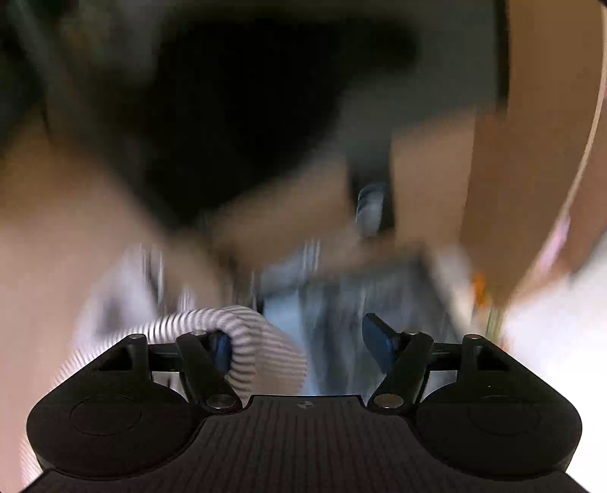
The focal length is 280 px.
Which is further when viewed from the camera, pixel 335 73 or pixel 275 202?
pixel 275 202

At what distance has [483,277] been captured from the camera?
28.24 inches

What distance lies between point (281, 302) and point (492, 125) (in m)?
0.637

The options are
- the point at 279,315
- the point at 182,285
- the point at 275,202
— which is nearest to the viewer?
the point at 182,285

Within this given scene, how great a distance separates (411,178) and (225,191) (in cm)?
42.6

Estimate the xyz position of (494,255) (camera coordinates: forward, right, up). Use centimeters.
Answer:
(64.7, 51.7, -0.6)

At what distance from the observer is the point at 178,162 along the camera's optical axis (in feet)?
0.785

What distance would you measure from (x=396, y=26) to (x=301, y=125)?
133mm

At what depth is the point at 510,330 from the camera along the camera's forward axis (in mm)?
685

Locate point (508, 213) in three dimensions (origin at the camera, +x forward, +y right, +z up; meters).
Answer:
(0.544, 0.485, 0.094)

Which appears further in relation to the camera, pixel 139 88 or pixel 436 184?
pixel 436 184

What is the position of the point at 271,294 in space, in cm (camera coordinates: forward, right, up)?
(70.4, -7.1, -10.0)

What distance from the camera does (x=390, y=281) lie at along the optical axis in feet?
2.066

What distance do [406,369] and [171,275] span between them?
39.4cm

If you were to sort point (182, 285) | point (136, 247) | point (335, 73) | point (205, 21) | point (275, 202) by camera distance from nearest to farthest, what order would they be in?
point (205, 21) < point (335, 73) < point (136, 247) < point (182, 285) < point (275, 202)

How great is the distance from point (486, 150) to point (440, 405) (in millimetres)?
663

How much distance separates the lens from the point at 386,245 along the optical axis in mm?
708

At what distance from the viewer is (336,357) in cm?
57.8

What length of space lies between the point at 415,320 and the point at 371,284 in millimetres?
132

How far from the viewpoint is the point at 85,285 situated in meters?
0.232

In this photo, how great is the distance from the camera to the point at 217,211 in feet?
0.954

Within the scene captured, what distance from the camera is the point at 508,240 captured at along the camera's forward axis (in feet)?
1.878

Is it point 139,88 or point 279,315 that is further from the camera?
point 279,315
